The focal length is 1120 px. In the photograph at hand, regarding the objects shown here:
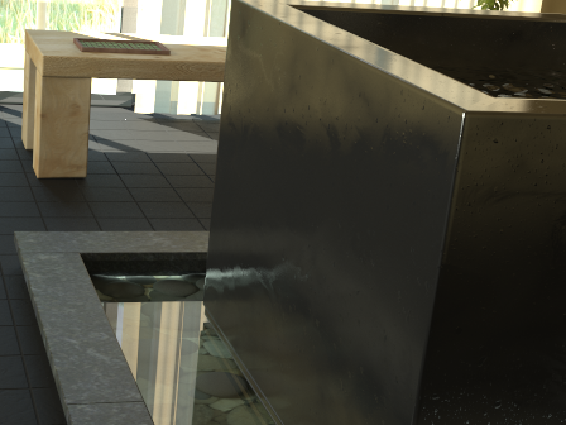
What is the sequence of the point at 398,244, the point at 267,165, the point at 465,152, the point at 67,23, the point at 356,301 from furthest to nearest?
the point at 67,23 → the point at 267,165 → the point at 356,301 → the point at 398,244 → the point at 465,152

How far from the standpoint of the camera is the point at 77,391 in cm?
203

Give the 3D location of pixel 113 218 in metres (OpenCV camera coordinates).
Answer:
(-0.50, 0.02, 3.28)

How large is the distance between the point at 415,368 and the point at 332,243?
34 cm

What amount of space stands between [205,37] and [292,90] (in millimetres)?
2166

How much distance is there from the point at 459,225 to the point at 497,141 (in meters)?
0.12

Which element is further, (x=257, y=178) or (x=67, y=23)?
(x=67, y=23)

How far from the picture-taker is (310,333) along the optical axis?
6.35 ft

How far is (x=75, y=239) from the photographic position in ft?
9.25

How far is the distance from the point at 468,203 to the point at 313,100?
52 centimetres

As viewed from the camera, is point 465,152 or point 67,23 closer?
point 465,152

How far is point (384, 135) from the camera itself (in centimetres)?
166

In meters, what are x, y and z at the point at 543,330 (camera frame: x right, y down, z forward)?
(0.36, 0.16, 1.58)

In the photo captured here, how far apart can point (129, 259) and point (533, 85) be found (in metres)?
1.06

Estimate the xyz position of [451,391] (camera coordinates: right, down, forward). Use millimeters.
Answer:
(231, 246, 1562)

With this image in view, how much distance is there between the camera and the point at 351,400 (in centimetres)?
176

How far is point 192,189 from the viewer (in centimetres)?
366

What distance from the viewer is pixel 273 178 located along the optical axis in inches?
83.6

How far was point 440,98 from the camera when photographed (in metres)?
1.50

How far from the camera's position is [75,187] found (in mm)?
3528

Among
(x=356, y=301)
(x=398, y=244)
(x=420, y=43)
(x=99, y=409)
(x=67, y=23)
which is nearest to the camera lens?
(x=398, y=244)

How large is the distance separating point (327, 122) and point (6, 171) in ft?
6.59

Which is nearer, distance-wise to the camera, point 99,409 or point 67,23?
point 99,409
